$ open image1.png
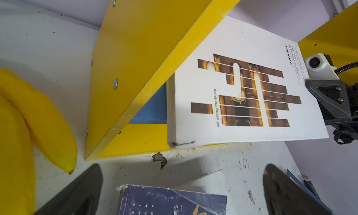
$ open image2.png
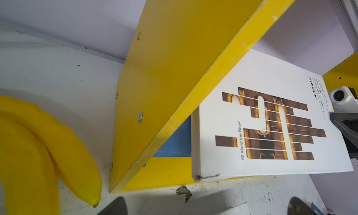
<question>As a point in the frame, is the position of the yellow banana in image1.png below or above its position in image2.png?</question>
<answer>above</answer>
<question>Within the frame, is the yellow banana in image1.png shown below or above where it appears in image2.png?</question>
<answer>above</answer>
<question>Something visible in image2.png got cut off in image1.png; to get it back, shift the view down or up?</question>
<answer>up</answer>
